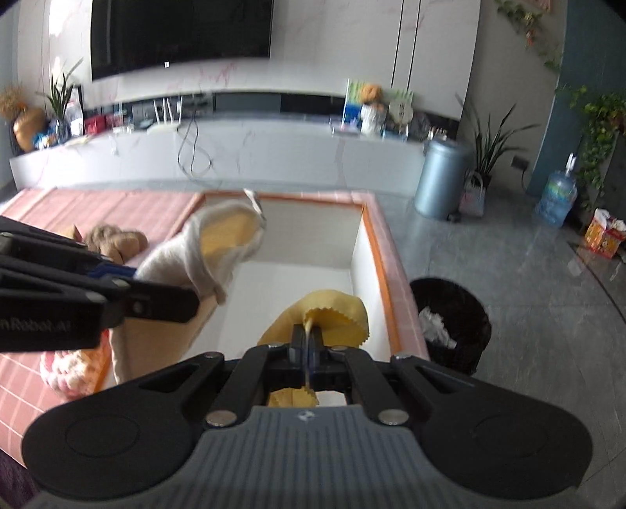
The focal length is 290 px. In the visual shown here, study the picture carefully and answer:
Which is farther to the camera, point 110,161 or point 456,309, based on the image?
point 110,161

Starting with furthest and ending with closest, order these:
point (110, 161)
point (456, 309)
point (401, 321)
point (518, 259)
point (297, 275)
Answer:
point (110, 161), point (518, 259), point (456, 309), point (297, 275), point (401, 321)

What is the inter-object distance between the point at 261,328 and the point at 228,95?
5.426ft

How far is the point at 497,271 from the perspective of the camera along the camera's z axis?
116.6 centimetres

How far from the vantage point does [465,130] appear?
1.58 m

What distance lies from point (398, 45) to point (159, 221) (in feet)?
5.28

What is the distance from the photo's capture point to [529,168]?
5.523ft

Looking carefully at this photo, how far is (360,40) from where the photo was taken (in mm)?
1280

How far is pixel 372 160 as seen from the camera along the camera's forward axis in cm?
151.8

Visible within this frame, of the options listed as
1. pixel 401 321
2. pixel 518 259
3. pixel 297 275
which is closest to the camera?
pixel 401 321

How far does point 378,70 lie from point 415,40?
0.31 m

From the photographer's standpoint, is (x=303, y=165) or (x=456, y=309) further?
(x=303, y=165)

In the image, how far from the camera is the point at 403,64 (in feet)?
4.44

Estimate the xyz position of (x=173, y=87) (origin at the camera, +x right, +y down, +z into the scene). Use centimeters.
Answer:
(-84.2, -109.7, 145.0)

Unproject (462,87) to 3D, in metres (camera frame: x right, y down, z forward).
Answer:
(0.948, -1.089, 1.395)

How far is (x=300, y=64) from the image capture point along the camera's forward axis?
139.1cm

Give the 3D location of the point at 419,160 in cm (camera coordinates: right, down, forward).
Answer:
(61.9, -58.0, 150.1)

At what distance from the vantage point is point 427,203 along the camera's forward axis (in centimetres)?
146.1

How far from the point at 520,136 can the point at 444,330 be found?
5.828 feet

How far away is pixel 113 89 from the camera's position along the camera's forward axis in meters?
1.40

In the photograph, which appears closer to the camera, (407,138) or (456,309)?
(456,309)

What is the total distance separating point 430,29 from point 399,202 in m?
1.11

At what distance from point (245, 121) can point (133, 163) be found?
74.5 centimetres
